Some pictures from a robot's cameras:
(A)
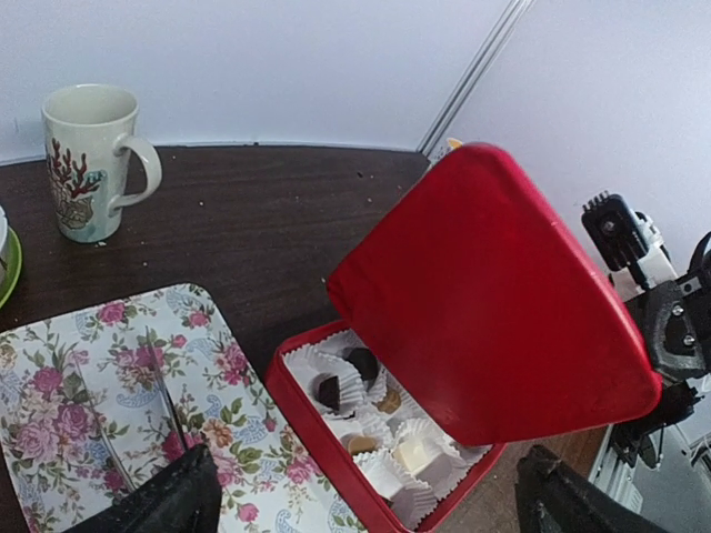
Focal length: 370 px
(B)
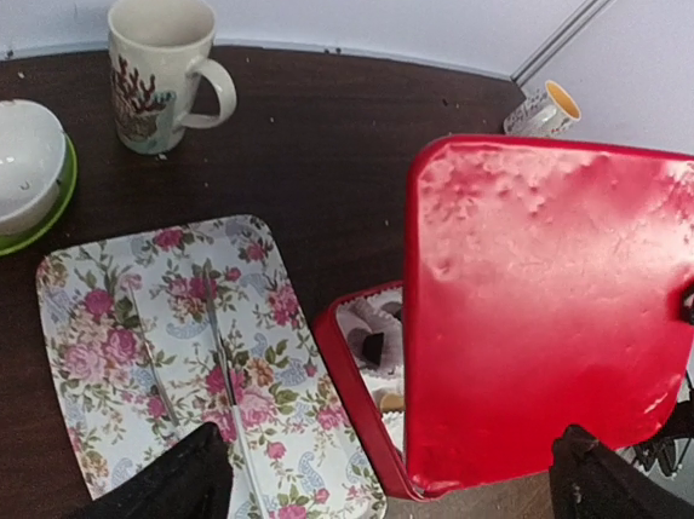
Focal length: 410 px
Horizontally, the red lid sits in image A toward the right.
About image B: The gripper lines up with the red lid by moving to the right.
